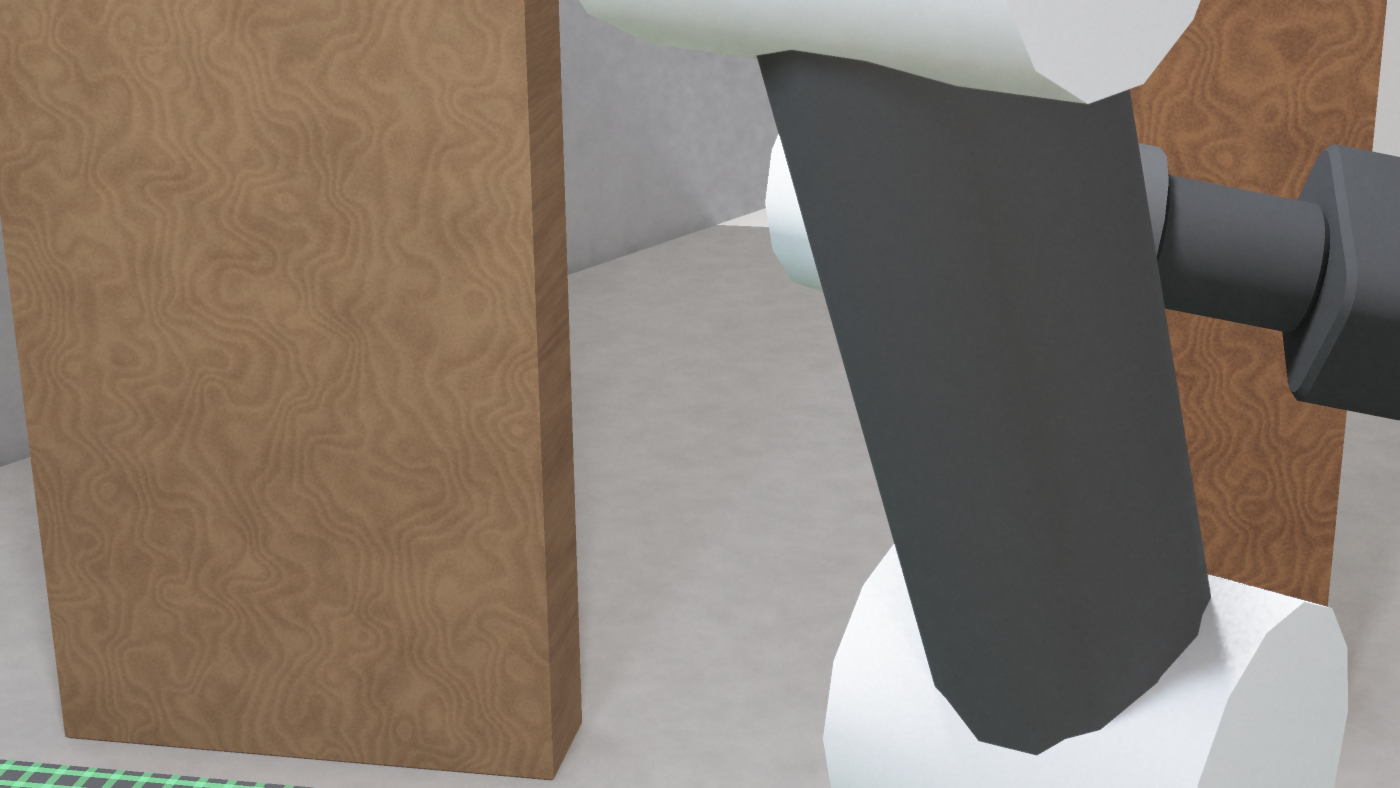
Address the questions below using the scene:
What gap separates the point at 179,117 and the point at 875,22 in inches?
77.21

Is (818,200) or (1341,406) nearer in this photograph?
(818,200)

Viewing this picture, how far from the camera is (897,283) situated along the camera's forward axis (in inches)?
14.22

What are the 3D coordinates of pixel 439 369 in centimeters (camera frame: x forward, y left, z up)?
(222.0, 27.3, 2.6)

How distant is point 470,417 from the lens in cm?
223.2

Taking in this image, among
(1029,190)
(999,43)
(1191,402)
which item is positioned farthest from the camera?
(1191,402)

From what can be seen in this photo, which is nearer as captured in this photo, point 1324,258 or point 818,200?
point 818,200

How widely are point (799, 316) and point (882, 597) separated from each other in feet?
11.556

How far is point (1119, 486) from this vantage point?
389mm

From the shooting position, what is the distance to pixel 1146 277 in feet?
1.240

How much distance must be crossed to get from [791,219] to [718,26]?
0.372 m

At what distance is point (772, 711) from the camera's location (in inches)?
98.96

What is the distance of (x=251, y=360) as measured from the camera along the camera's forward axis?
225.8 centimetres

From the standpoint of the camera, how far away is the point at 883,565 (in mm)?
466

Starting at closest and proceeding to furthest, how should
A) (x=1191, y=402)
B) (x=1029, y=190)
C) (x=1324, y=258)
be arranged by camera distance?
(x=1029, y=190)
(x=1324, y=258)
(x=1191, y=402)

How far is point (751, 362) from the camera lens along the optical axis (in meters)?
3.725

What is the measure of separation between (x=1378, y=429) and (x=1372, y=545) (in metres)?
0.478

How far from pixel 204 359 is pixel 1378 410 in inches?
68.32

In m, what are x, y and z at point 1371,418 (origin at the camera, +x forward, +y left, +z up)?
(3.428, -1.085, -0.040)

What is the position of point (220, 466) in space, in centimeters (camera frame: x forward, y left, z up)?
(230.7, 52.2, -7.9)

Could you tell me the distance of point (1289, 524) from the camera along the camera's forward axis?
7.498ft
